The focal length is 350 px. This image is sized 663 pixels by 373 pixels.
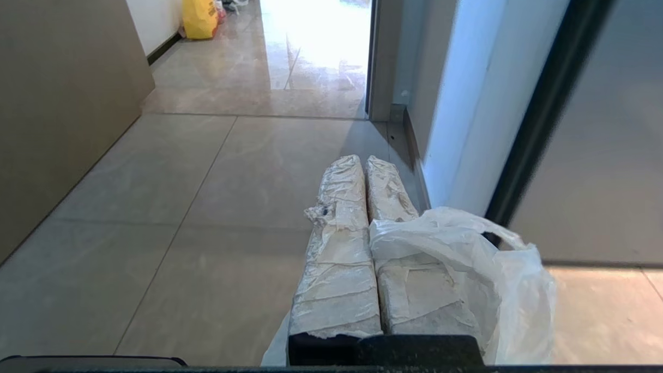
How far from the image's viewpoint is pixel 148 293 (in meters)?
0.854

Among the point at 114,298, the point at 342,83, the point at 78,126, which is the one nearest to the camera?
the point at 114,298

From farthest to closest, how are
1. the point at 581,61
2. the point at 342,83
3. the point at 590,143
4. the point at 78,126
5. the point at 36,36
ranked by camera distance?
1. the point at 342,83
2. the point at 78,126
3. the point at 36,36
4. the point at 590,143
5. the point at 581,61

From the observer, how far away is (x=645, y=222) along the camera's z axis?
81.4cm

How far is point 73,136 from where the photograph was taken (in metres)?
1.134

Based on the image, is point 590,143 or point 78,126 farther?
point 78,126

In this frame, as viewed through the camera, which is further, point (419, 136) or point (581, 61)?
point (419, 136)

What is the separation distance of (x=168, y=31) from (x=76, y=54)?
1.106 m

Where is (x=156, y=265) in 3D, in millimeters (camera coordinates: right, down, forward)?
(-459, 209, 916)

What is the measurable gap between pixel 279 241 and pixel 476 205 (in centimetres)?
52.5

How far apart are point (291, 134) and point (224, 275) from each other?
66.6cm

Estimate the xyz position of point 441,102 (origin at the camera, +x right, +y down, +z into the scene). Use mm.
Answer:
(292, -222, 935)

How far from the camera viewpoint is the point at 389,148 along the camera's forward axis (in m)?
1.323

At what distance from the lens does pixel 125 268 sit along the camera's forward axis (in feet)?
2.986

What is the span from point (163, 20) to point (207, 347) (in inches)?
78.28

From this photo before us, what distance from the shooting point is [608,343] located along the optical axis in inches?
30.18

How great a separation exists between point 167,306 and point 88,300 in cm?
19.9

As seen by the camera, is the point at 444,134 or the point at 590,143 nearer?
the point at 590,143

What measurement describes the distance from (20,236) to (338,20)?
2247mm

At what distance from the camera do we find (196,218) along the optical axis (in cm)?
104.7

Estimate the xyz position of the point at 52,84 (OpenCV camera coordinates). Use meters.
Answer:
(-0.840, -0.308, 1.050)

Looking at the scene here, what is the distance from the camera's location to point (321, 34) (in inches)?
89.83

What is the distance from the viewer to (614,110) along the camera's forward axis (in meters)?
0.631
